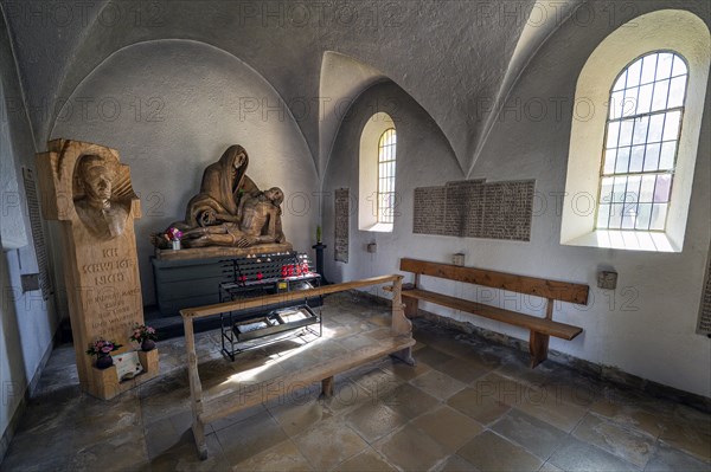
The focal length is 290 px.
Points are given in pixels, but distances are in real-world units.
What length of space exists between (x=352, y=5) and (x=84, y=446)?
198 inches

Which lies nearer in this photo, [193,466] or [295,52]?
[193,466]

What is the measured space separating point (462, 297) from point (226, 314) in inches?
142

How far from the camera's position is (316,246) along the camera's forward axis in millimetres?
6359

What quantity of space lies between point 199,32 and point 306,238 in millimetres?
4286

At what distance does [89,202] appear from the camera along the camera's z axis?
281cm

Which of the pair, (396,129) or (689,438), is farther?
(396,129)

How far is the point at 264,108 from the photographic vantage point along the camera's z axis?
597cm

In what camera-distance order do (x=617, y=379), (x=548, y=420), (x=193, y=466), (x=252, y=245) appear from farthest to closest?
(x=252, y=245) > (x=617, y=379) > (x=548, y=420) > (x=193, y=466)

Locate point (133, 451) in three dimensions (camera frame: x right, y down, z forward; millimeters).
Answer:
(-1598, 1551, 2080)

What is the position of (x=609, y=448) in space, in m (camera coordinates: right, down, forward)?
(1.88, 1.57, 2.13)

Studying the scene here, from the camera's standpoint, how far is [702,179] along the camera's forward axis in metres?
2.49

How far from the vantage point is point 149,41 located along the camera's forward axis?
4762mm

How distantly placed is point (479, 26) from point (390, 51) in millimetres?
1144

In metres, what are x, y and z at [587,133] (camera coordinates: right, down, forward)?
(2.59, -1.15, 3.23)

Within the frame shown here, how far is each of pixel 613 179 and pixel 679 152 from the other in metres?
0.54

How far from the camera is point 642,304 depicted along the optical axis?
9.29 feet

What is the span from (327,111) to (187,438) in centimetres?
554

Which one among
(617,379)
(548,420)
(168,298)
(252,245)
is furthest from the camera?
(252,245)

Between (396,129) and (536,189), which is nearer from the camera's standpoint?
(536,189)

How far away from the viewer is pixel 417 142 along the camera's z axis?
15.6ft

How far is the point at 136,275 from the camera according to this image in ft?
9.89

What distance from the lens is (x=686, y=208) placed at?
8.58 feet
